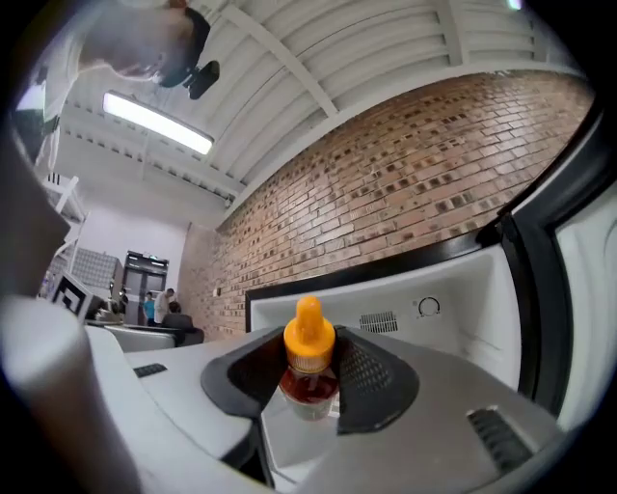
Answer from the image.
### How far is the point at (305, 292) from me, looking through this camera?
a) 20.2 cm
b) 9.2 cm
a

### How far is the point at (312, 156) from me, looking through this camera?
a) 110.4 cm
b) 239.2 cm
a

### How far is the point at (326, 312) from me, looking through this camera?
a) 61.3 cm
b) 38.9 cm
b

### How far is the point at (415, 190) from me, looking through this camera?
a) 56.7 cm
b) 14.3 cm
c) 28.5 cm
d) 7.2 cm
a

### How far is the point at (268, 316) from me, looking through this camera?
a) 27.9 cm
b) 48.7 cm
a

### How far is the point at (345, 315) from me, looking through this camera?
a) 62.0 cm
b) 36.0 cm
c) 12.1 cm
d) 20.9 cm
b

